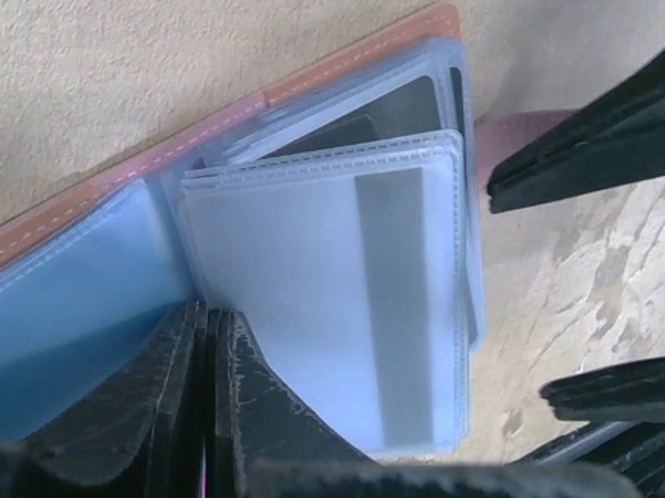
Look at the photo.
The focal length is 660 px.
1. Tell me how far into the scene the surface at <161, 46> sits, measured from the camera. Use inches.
That's 4.8 in.
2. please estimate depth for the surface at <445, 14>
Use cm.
Approximately 17.0 cm.
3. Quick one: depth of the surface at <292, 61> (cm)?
14.5 cm or so.
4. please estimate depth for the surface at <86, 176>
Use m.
Looks like 0.123 m.
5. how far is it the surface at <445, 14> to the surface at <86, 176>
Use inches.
I get 4.0 in.
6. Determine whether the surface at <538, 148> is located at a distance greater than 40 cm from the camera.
no
